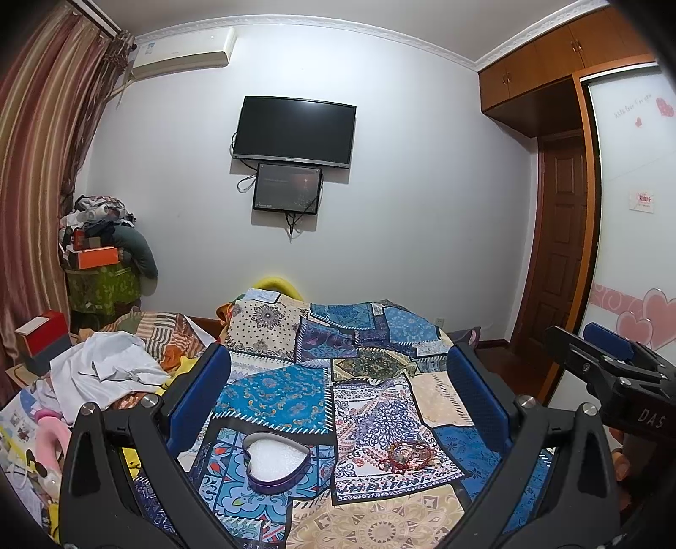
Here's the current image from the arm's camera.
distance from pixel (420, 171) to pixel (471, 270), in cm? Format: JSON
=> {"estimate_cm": 87.2}
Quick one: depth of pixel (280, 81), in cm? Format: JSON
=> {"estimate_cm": 138.4}
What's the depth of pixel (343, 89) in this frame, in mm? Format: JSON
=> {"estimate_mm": 1461}
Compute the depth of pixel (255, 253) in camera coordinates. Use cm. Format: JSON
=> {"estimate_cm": 160.5}
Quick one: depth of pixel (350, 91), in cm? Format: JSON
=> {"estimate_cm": 146.9}
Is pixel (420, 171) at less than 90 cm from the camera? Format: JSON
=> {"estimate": false}
